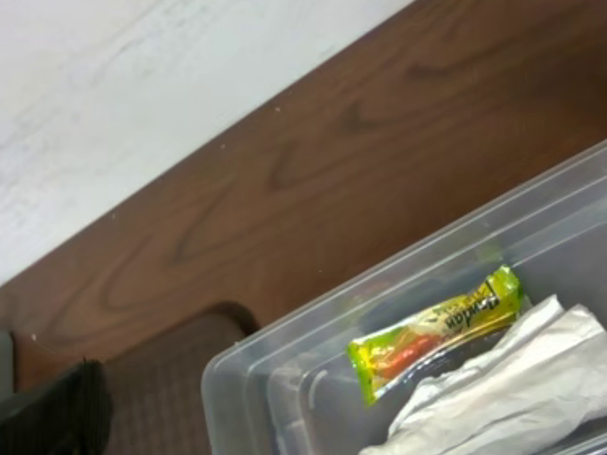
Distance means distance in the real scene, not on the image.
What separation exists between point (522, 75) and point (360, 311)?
0.754ft

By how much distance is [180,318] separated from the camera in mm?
531

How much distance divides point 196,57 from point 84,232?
285 millimetres

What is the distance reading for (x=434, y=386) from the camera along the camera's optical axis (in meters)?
0.341

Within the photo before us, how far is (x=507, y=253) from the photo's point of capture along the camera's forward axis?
0.344 m

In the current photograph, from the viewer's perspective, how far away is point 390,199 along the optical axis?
0.437 metres

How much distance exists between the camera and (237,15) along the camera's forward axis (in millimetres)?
455

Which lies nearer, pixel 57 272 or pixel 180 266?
pixel 180 266

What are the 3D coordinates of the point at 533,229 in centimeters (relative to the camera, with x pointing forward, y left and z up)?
(32.6, -14.9, -0.1)

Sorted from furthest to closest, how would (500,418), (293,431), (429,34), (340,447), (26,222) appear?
(26,222), (429,34), (293,431), (340,447), (500,418)

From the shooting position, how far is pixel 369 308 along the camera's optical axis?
355 millimetres

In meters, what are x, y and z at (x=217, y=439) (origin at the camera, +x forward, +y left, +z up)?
(0.349, 0.054, -0.137)

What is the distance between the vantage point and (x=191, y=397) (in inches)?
19.36

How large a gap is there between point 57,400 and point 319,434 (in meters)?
0.350

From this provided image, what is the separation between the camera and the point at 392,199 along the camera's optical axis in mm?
436

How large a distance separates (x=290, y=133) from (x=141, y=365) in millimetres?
270

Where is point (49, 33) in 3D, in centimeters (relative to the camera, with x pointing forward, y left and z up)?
(43.2, 19.8, 15.3)

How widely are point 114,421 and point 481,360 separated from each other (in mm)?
377

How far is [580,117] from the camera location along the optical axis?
1.199 ft

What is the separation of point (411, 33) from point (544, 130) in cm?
16.4

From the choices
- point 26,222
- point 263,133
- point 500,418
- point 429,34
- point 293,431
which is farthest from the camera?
point 26,222

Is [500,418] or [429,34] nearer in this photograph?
[500,418]
